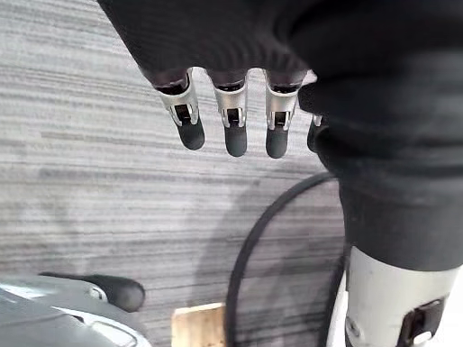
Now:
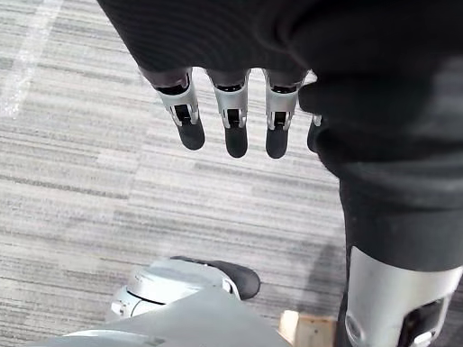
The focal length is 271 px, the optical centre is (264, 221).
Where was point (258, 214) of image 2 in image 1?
[127, 219]
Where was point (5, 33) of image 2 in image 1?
out of view
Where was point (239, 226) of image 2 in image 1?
[106, 236]
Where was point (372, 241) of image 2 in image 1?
on the gripper
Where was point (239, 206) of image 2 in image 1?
[102, 213]
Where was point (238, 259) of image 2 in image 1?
[112, 271]
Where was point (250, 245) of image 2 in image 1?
[124, 254]
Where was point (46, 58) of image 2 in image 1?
out of view
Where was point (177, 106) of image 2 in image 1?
on the gripper
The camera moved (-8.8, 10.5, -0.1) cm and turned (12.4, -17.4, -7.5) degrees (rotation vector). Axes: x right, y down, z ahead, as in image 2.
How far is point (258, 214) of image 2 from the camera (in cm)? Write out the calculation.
In image 1: (127, 219)
Lens distortion: small
Without the rotation = (127, 219) rotated by (-12.4, 17.4, 7.5) degrees = (215, 265)
Parallax in y = 265 − 214 = 51 px
Pixels from centre = 265 − 221 = 44 px
Depth = (focal length × move down − pixels from centre × move ahead) / parallax = (271 × 10.5 − 44 × (-0.1)) / 51 = (2845.5 − (-4.4)) / 51 = 2849.9 / 51 = 55.9 cm
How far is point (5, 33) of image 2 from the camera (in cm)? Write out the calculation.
In image 1: out of view, so can't triangulate
Depth ≈ 63.3 cm
